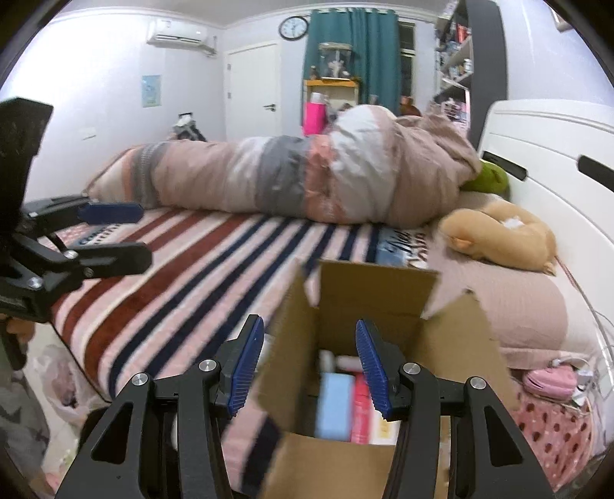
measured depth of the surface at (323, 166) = 623 mm
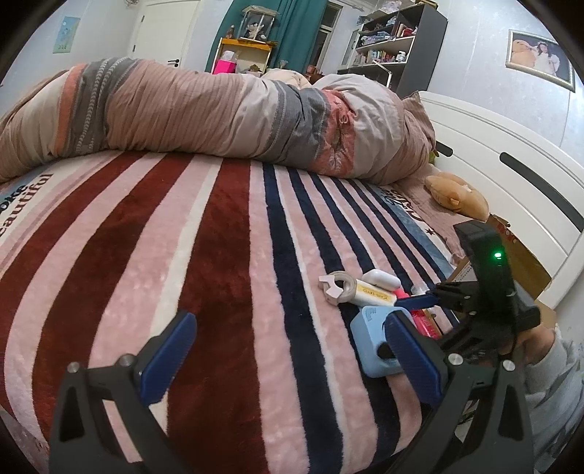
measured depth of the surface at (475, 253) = 146 mm
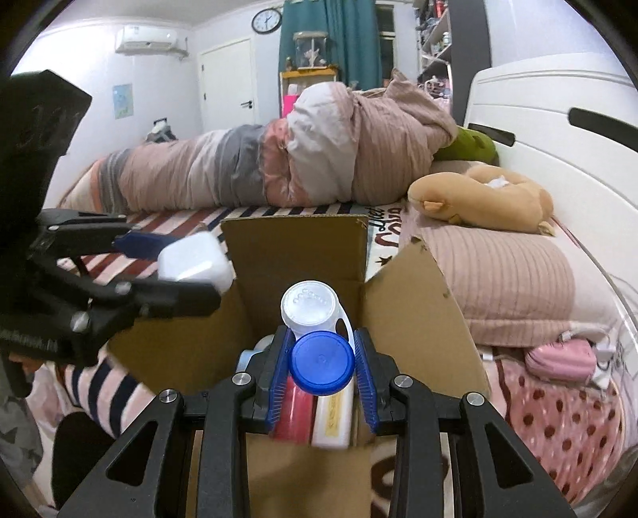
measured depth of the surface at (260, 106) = 2598 mm
